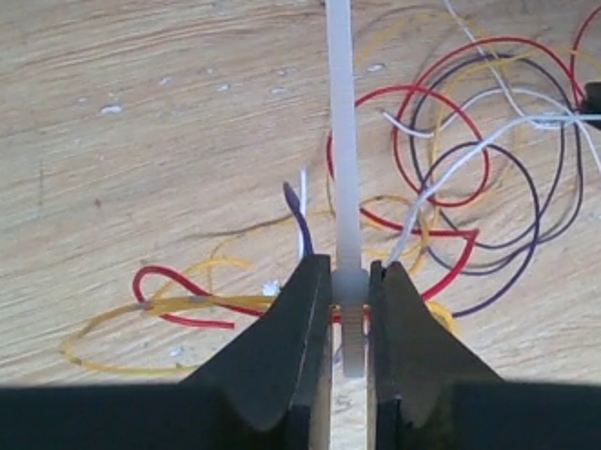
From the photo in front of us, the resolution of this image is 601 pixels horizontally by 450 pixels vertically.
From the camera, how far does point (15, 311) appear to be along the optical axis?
317 millimetres

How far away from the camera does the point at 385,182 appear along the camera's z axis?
363mm

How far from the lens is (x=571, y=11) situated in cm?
39.4

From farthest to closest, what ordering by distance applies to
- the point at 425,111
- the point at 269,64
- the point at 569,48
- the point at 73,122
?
the point at 569,48 > the point at 425,111 > the point at 269,64 > the point at 73,122

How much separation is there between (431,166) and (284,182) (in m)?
0.080

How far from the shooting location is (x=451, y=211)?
37.4 centimetres

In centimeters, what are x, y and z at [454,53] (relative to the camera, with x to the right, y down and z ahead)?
(8.3, -9.2, 37.3)

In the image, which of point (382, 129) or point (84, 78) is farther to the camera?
point (382, 129)

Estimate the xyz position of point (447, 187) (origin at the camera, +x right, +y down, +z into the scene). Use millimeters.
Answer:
(78, -20, 373)

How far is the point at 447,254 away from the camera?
374 millimetres

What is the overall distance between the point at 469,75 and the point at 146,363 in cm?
22.0

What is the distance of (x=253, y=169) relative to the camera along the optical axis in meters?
0.344

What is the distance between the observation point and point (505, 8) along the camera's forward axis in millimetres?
381

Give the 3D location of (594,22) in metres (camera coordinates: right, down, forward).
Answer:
(0.171, -0.118, 0.398)

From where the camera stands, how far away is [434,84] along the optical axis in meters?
0.370

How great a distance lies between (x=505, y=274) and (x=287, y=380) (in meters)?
0.321

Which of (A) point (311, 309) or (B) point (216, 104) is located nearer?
(A) point (311, 309)

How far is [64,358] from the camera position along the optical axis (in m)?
0.322

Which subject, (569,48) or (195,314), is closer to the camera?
(195,314)

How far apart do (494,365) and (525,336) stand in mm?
25

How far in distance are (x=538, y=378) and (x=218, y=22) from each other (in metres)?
0.255

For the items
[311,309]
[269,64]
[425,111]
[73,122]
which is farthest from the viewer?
[425,111]

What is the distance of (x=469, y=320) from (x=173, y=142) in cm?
18.0
